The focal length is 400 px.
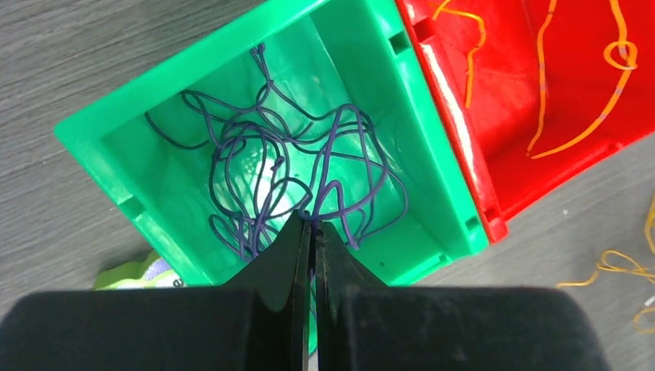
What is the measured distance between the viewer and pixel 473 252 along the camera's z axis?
0.615 ft

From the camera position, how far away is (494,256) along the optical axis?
0.301 m

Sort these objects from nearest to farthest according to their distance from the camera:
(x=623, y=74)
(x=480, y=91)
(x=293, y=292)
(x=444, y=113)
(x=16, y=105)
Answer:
1. (x=293, y=292)
2. (x=444, y=113)
3. (x=16, y=105)
4. (x=623, y=74)
5. (x=480, y=91)

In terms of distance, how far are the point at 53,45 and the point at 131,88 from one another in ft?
0.295

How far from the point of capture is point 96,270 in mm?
220

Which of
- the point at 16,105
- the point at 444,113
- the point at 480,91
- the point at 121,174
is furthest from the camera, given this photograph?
the point at 480,91

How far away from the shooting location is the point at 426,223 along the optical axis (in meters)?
0.228

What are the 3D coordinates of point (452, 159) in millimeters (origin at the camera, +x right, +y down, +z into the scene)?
(51, -11, 165)

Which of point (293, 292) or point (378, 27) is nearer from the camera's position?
point (293, 292)

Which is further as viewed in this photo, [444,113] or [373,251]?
[373,251]

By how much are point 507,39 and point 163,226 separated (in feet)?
0.709

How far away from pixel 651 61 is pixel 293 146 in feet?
0.593

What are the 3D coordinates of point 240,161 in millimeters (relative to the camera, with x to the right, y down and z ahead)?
(-47, -13, 217)

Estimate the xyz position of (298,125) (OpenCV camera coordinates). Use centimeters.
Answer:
(-1.6, -3.3, 21.9)

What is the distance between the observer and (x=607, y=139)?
234 millimetres

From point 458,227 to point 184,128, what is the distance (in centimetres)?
14.3

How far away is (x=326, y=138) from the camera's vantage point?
8.86 inches

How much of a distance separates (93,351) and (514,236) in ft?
1.024

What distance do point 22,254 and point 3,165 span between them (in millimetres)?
49

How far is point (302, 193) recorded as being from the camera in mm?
232

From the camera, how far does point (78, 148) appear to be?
0.124 meters

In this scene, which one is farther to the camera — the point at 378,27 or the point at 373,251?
the point at 373,251

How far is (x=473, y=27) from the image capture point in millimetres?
228
